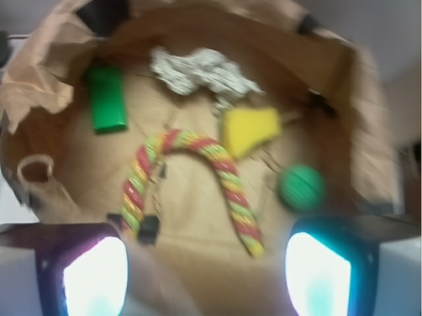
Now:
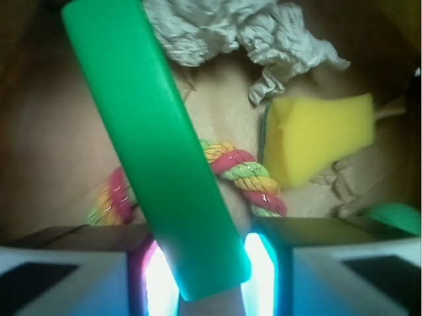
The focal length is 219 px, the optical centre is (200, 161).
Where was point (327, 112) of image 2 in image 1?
[252, 116]
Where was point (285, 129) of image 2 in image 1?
[230, 126]
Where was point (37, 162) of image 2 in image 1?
[87, 150]
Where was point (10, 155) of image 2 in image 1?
[68, 146]
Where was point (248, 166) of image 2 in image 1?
[213, 146]
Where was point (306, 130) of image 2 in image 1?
[241, 126]
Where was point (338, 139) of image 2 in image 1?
[259, 131]
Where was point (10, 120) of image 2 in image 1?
[69, 125]
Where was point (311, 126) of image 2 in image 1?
[244, 124]
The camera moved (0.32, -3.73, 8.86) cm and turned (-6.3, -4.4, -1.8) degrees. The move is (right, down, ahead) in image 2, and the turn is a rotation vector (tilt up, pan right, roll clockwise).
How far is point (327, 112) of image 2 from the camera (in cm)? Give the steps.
Match in image 1: (252, 116)
Lens distortion: small
With the camera's turn undone = (252, 116) rotated by (6.3, 4.4, 1.8) degrees = (274, 91)
Disparity in x = 274 - 327 = -53 px
Pixels from centre = 274 - 200 = 74 px
Depth = (focal length · move right - pixels from centre · move ahead) / disparity = (219 · 0.32 - 74 · 8.86) / (-53) = (70.08 - 655.64) / (-53) = -585.56 / (-53) = 11.0 cm
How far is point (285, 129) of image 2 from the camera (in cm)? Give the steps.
Match in image 1: (230, 126)
Lens distortion: small
With the camera's turn undone = (230, 126) rotated by (6.3, 4.4, 1.8) degrees = (250, 101)
Disparity in x = 250 - 285 = -35 px
Pixels from centre = 250 - 200 = 50 px
Depth = (focal length · move right - pixels from centre · move ahead) / disparity = (219 · 0.32 - 50 · 8.86) / (-35) = (70.08 - 443) / (-35) = -372.92 / (-35) = 10.7 cm
